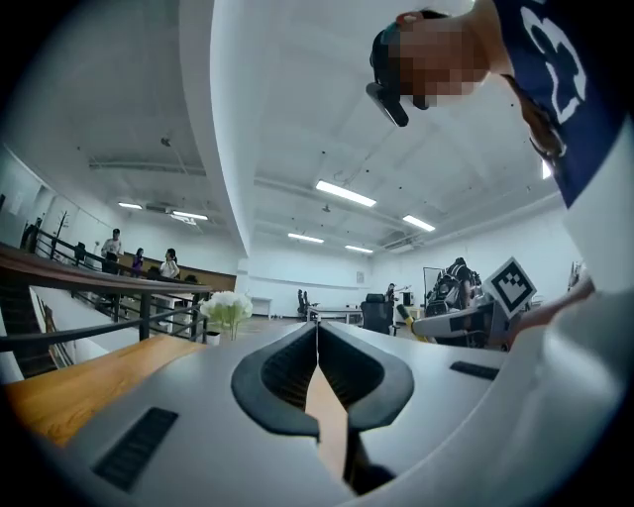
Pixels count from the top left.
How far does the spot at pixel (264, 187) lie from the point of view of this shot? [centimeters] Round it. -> 308
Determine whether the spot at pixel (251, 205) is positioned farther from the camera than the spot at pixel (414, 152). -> yes
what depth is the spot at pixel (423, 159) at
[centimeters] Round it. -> 228
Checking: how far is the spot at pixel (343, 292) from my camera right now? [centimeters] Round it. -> 618
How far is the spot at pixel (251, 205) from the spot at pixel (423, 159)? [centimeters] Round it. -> 397
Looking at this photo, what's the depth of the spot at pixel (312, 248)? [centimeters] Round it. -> 606
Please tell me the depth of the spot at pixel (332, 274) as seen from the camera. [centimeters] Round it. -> 612
